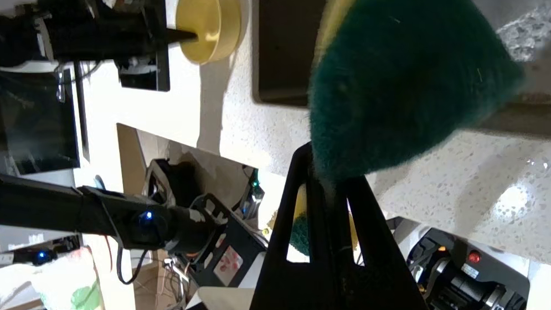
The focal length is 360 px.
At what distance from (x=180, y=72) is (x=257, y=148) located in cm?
28.8

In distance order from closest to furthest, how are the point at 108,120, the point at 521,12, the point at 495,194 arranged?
the point at 495,194
the point at 521,12
the point at 108,120

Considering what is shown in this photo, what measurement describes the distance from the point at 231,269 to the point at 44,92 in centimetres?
96.5

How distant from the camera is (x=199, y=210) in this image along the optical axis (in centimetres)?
71.5

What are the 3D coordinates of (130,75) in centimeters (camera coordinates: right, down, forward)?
(-36.4, -19.9, 91.8)

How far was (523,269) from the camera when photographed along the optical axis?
2.667ft

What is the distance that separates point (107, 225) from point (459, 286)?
3.002 ft

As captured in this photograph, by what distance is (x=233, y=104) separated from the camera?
594 mm

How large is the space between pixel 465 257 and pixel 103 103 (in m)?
1.155

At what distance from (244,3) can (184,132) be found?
0.306m

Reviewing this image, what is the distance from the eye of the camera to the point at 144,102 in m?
0.885

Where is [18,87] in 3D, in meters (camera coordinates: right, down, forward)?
(-0.807, -0.212, 1.152)

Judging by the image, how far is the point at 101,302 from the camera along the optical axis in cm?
153.6

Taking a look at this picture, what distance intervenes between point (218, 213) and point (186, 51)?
30.9 cm

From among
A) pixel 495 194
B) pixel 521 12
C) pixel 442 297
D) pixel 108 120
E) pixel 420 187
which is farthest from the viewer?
pixel 108 120

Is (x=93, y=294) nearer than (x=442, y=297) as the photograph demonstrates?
No

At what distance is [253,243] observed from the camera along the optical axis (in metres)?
0.636

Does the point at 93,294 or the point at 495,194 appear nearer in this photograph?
the point at 495,194

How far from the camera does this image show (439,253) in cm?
100.9

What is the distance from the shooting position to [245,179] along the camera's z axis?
2.060m

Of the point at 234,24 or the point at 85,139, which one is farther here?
the point at 85,139

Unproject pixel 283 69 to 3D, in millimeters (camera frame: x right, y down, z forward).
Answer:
(13, -136, 577)

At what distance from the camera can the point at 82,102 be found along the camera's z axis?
1284 mm
